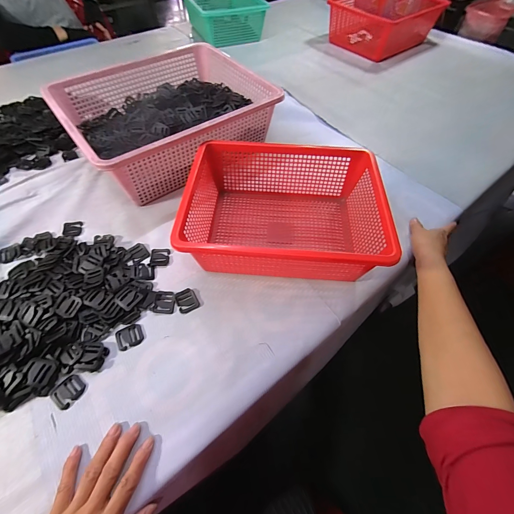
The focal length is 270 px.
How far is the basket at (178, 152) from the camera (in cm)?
58.4
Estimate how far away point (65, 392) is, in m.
0.340
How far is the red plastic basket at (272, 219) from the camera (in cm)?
45.6
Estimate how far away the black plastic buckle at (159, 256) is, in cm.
45.8
